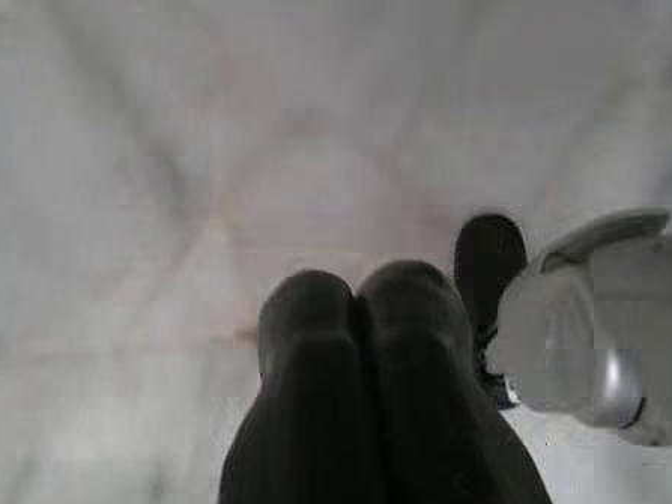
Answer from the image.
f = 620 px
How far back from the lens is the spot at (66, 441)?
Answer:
25.8 in or so.
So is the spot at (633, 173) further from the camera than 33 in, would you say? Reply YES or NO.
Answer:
NO.
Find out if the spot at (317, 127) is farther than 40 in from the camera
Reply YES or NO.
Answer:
NO.
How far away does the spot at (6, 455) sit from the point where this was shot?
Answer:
The camera is 26.1 in from the spot at (6, 455).
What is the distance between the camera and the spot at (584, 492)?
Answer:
About 24.5 in.
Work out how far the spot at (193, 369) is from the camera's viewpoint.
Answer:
The camera is 25.1 in from the spot at (193, 369).
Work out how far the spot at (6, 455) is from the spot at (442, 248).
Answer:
About 21.1 in.
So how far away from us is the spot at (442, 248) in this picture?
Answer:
Roughly 24.1 in from the viewpoint.
